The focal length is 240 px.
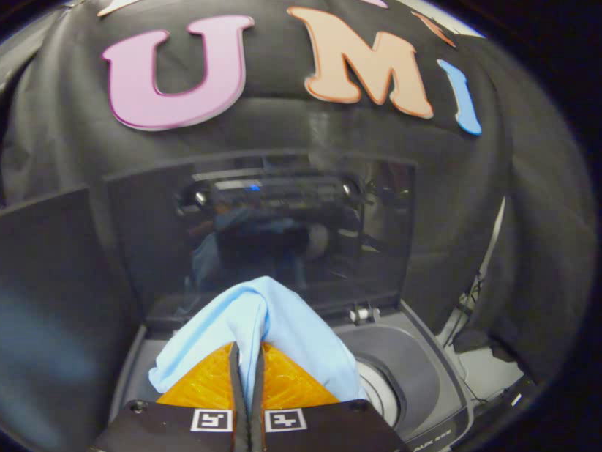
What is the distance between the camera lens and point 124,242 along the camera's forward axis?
39.3 cm

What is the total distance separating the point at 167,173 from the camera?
36.7 centimetres

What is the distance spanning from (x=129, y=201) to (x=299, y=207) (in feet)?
1.08

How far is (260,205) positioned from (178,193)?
0.496ft

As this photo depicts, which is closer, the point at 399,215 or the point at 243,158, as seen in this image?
the point at 243,158

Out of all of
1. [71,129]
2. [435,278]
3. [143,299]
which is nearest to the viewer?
[71,129]

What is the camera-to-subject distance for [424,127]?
1.468 ft

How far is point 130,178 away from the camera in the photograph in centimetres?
34.9

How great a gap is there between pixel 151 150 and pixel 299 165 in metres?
0.27

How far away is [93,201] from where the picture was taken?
34.0cm

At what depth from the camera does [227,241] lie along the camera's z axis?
0.44 m

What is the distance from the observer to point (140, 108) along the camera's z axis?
11.98 inches

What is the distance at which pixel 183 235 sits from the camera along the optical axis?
0.42 metres

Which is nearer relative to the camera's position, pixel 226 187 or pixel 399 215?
pixel 226 187

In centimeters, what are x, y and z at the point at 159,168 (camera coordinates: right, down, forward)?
(-24.1, -12.3, 36.0)

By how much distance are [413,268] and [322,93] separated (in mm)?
515

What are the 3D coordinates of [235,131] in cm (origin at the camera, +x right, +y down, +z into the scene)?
(-10.2, -18.8, 37.0)
